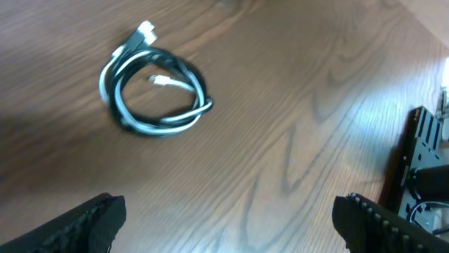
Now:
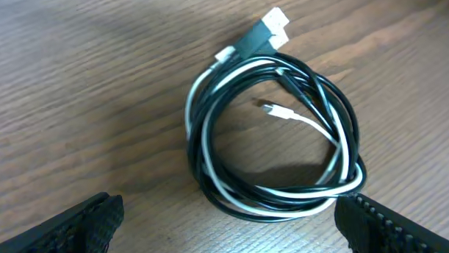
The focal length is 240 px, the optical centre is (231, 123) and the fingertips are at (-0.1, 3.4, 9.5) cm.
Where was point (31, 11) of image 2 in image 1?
out of view
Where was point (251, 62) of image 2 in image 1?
[136, 54]
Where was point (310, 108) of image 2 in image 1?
[178, 76]
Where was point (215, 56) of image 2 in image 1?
[112, 54]
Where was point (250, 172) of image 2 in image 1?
[152, 117]
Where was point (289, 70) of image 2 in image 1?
[161, 56]
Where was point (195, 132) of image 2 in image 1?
[111, 98]
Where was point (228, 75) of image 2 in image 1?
[124, 63]
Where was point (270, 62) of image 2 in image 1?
[148, 53]
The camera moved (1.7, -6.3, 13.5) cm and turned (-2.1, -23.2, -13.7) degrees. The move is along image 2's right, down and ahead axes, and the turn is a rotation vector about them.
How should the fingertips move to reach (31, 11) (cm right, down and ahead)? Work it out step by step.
In image 1: out of view, so can't triangulate
Depth ≈ 19.8 cm
Right of the camera ≈ -16.7 cm
Down from the camera ≈ -9.4 cm
Offset = (right, down, depth) − fingertips = (-16.7, -9.4, 19.8) − (-0.1, 3.4, 9.5) = (-16.6, -12.8, 10.3) cm
If I closed now, would that point be between the fingertips? no
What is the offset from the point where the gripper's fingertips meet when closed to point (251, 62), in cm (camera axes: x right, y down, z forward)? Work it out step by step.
In image 1: (136, 54)
Lens distortion: small
Without the rotation = (136, 54) rotated by (2.1, 23.2, 13.7) degrees = (255, 40)
Shift in y = 40 − 62 = -22 px
Pixels from centre = 40 − 123 = -83 px
Depth = (focal length × move down − pixels from centre × move ahead) / shift = (240 × (-6.3) − (-83) × 13.5) / (-22) = (-1512 − (-1120.5)) / (-22) = -391.5 / (-22) = 17.8 cm
Right of the camera = (x − centre x) × depth / focal length = (251 − 231) × 17.8 / 240 = 1.5 cm
Down from the camera = (y − centre y) × depth / focal length = (62 − 123) × 17.8 / 240 = -4.5 cm
Offset = (right, down, depth) − fingertips = (1.5, -4.5, 17.8) − (-0.1, 3.4, 9.5) = (1.6, -7.9, 8.3) cm
If I closed now, would that point be between the fingertips? no
